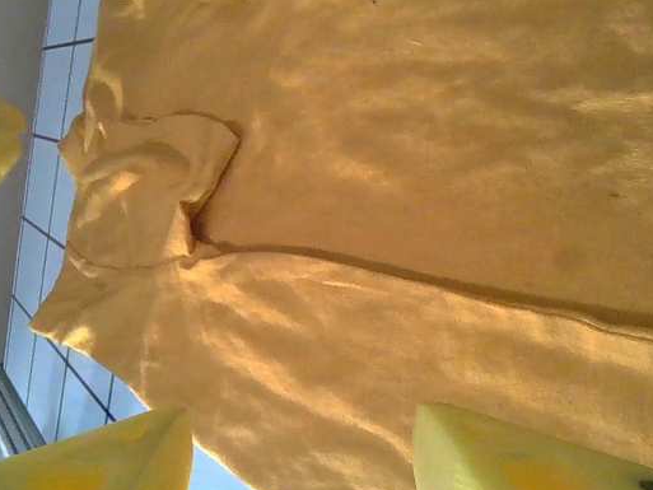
Along the gripper's forward direction, how far do the fingertips have left to the cloth at 448,214? (in meters) Round it. Number only. 0.10
Compute the lateral displacement of the cloth at 448,214 from the center of the fingertips. (in meters) Round it. 0.06 right
